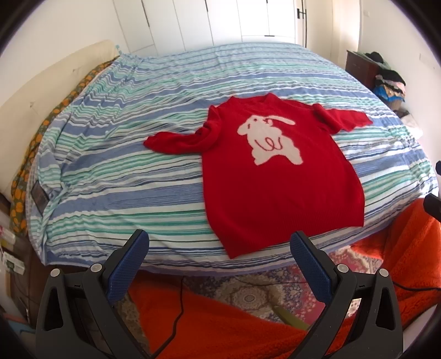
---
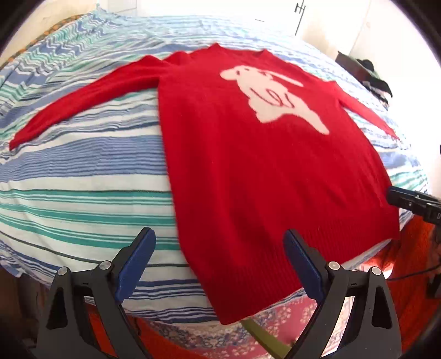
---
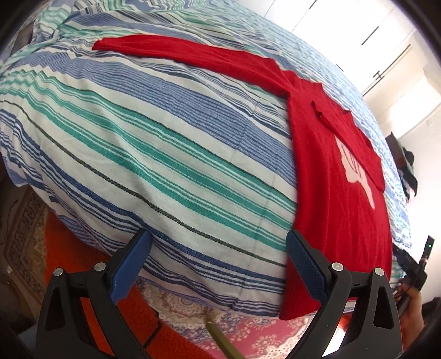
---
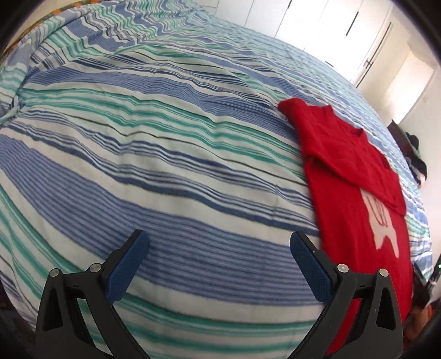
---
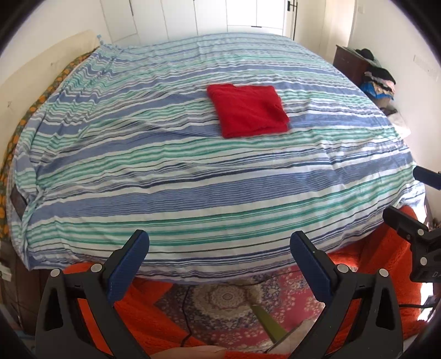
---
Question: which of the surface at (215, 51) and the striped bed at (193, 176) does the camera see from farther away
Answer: Probably the surface at (215, 51).

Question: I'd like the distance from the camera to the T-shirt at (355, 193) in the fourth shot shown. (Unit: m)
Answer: 0.181 m from the camera.

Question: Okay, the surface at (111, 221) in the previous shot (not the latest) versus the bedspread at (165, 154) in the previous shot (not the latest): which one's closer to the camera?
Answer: The surface at (111, 221) in the previous shot (not the latest) is nearer.

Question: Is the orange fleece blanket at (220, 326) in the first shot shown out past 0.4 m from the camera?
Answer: no

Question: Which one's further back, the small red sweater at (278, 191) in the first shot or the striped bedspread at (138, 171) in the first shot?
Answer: The striped bedspread.

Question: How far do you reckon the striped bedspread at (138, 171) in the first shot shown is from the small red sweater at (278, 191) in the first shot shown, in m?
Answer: roughly 0.347 m

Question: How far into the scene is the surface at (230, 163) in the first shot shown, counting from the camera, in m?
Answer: Roughly 0.370 m from the viewpoint.

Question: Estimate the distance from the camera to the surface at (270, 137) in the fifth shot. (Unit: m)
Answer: It's roughly 0.389 m from the lens.

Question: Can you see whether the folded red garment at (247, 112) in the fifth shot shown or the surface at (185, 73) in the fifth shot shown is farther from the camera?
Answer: The surface at (185, 73) in the fifth shot shown, by depth.

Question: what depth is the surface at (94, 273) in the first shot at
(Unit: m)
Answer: Roughly 0.060 m from the viewpoint.

